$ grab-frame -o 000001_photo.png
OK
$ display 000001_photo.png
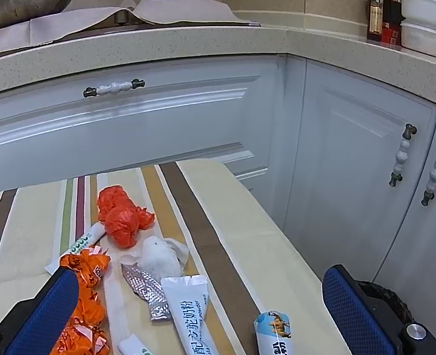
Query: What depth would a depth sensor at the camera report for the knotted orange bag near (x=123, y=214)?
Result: 309mm
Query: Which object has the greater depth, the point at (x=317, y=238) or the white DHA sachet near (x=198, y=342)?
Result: the point at (x=317, y=238)
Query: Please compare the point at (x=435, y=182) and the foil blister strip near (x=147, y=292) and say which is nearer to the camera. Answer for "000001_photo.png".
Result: the foil blister strip near (x=147, y=292)
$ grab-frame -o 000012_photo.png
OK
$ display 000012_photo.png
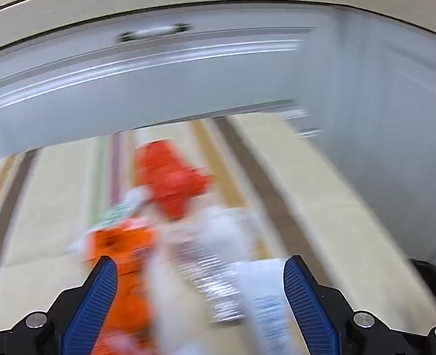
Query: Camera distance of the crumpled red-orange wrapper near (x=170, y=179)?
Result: 248mm
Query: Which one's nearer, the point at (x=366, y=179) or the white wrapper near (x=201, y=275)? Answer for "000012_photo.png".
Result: the white wrapper near (x=201, y=275)
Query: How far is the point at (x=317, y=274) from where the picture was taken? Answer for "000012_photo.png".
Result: 212mm
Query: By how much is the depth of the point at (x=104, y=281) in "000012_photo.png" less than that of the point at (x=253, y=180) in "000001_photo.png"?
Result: 716mm
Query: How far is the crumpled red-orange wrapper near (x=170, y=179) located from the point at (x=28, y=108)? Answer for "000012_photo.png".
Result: 362mm
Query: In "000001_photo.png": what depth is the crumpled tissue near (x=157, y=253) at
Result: 276mm
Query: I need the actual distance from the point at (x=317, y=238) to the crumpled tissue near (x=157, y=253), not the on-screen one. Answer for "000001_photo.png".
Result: 573mm
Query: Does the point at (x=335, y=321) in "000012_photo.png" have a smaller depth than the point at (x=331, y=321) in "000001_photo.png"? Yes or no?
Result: yes
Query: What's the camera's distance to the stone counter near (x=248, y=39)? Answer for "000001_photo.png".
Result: 585mm
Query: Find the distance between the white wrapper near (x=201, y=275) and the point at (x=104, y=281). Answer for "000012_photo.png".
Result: 112mm
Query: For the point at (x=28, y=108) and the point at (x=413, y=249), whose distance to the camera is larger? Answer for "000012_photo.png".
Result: the point at (x=413, y=249)
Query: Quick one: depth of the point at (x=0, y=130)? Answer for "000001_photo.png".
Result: 452mm
